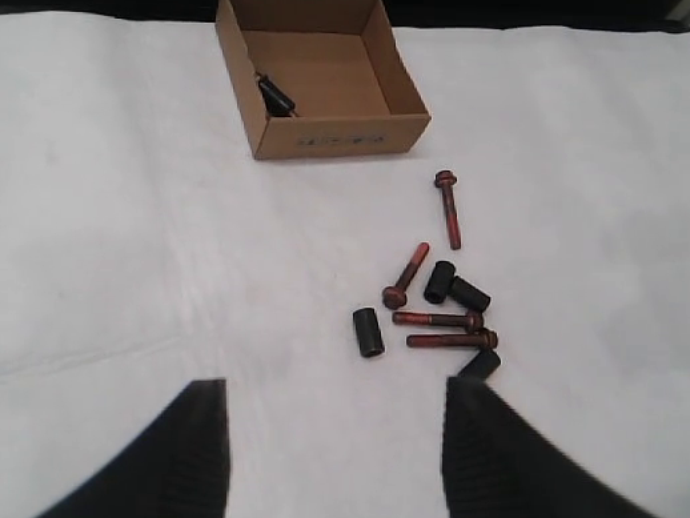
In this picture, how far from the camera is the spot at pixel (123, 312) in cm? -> 44.0
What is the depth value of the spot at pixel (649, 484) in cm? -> 51.4
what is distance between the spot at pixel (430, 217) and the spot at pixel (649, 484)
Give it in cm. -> 26.6
